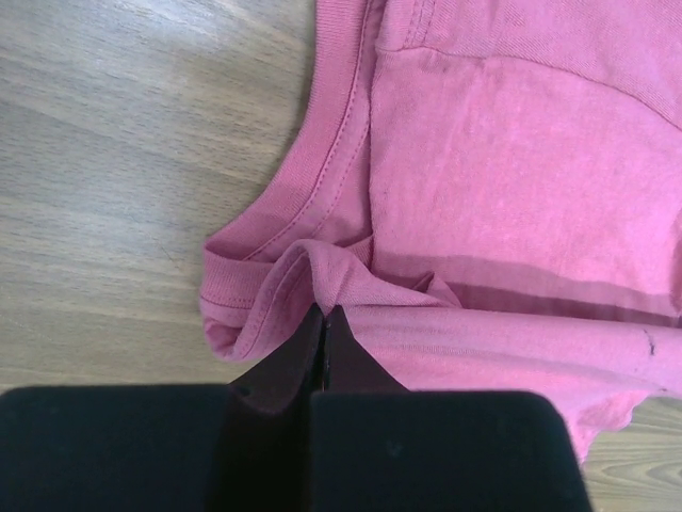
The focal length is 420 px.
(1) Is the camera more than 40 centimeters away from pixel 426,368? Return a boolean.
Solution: false
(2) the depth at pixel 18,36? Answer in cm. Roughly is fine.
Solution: 13
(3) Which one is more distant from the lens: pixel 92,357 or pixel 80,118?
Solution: pixel 92,357
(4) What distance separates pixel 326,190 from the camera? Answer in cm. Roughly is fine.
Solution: 16
